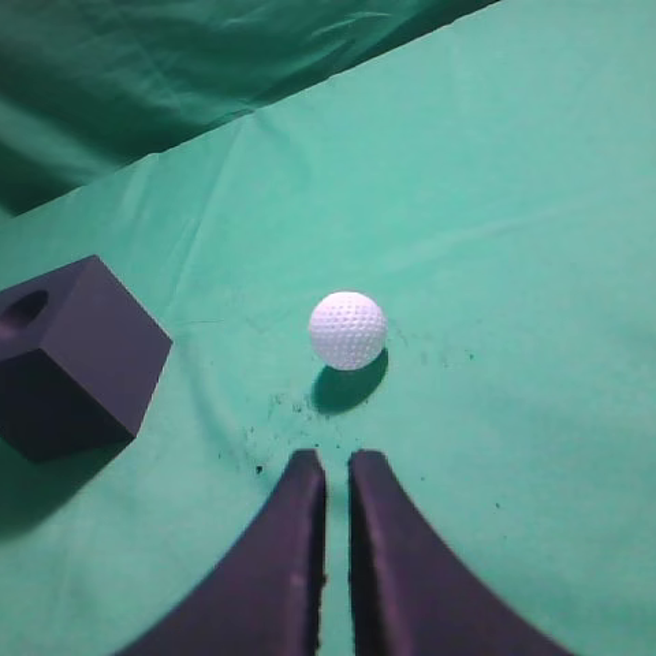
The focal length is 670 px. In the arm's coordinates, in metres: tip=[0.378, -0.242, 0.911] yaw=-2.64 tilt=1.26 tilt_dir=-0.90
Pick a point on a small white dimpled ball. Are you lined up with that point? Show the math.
Small white dimpled ball: pixel (346, 330)
Spot straight below the gripper: (521, 653)
Gap right in the image: about -0.045 m
Gap up in the image: about 0.138 m
Image right, in the arm's axes = (cos(yaw), sin(yaw)) = (cos(-2.64), sin(-2.64)) = (-0.877, -0.481)
Image up, in the arm's axes = (-sin(yaw), cos(yaw)) = (0.481, -0.877)
Move = gap right * image right + gap up * image up = -0.045 * (-0.877, -0.481) + 0.138 * (0.481, -0.877) = (0.106, -0.099) m
Goal = tip + move = (0.378, -0.242) + (0.106, -0.099) = (0.484, -0.341) m
Length of the move = sqrt(0.106^2 + (-0.099)^2) = 0.145 m
Lined up (within 0.02 m)? 0.145 >= 0.02, so no
